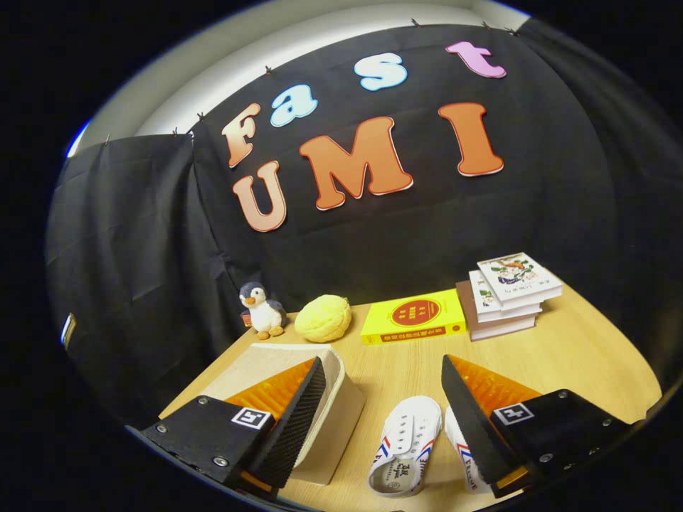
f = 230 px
(1) Estimate the distance between the camera and the yellow round plush at (323, 318).
A) 602 mm B) 867 mm
Solution: A
(2) Estimate the distance between the camera and the spot at pixel (343, 252).
A) 558 mm B) 900 mm
Solution: B
(3) Estimate the distance between the camera and the spot at pixel (216, 391).
A) 438 mm B) 195 mm C) 292 mm
Solution: C
(4) Estimate the distance between the camera and the small plush penguin at (262, 310).
A) 229 mm B) 769 mm C) 420 mm D) 125 mm
Solution: B
(5) Estimate the distance between the camera and the yellow book at (415, 316).
A) 1740 mm B) 305 mm C) 546 mm D) 974 mm
Solution: C
(6) Estimate the distance between the camera and the spot at pixel (539, 240).
A) 589 mm B) 1253 mm
Solution: A
(7) How far does the spot at pixel (525, 331) lie from the point of view of this shot?
A) 100 mm B) 52 mm C) 193 mm D) 371 mm
Solution: D
